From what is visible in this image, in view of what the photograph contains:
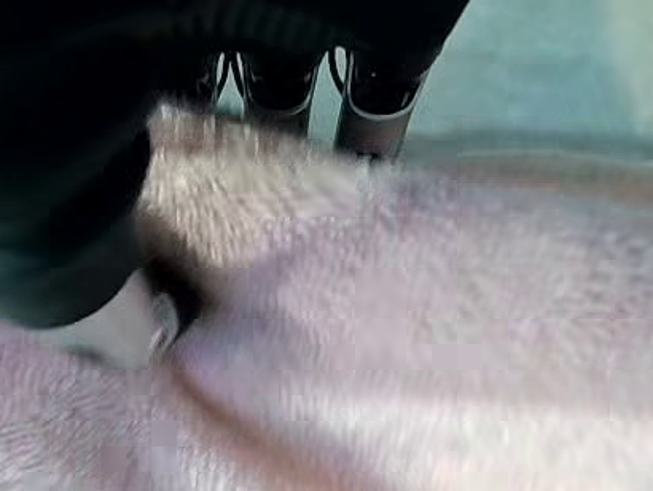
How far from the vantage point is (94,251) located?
0.245 ft

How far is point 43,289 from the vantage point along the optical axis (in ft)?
0.240

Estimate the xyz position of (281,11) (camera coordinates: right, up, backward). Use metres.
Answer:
(-0.006, 0.030, -0.071)

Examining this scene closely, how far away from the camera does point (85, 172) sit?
0.204 feet

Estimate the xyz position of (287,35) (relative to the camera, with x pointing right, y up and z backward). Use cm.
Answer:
(-0.6, 3.0, -7.7)

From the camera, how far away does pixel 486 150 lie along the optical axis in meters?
0.184

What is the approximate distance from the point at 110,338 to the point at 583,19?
0.672 ft

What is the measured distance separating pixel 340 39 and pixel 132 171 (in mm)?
37

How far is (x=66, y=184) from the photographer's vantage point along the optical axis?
6.0 cm

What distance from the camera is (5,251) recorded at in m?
0.060

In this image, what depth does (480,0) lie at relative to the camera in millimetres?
205

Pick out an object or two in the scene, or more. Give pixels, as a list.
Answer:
- towel [414, 357]

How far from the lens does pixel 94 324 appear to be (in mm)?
96
